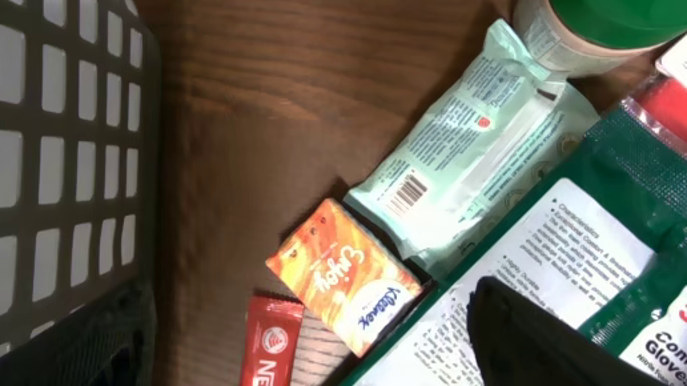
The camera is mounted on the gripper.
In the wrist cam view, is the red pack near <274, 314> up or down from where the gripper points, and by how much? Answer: down by 0.138 metres
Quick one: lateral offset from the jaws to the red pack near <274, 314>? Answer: left by 0.024 metres
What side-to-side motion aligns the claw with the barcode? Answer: right by 0.055 metres
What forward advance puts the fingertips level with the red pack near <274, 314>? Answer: around 0.123 metres
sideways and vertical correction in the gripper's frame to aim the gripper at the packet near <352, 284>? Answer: right by 0.021 metres / down by 0.101 metres
